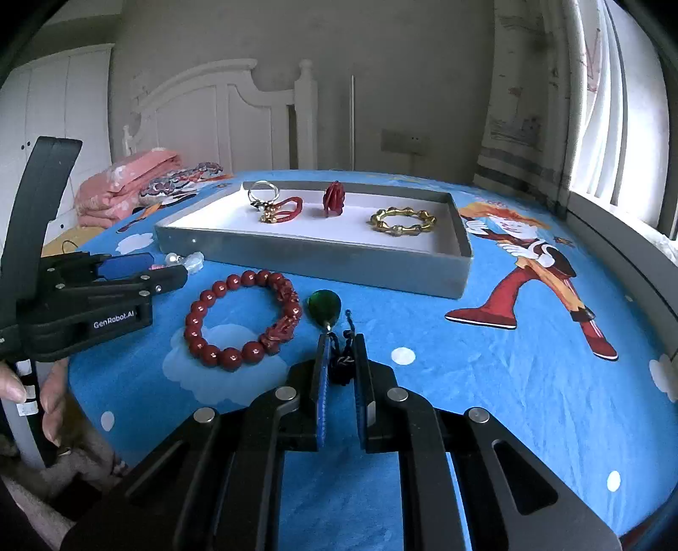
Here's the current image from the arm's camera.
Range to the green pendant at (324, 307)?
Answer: 157 mm
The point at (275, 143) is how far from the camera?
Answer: 990 mm
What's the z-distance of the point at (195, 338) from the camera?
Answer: 129 mm
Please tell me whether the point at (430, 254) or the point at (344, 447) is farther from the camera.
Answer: The point at (430, 254)
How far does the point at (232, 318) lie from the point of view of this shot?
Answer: 157 mm
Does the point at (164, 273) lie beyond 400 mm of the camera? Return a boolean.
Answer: False
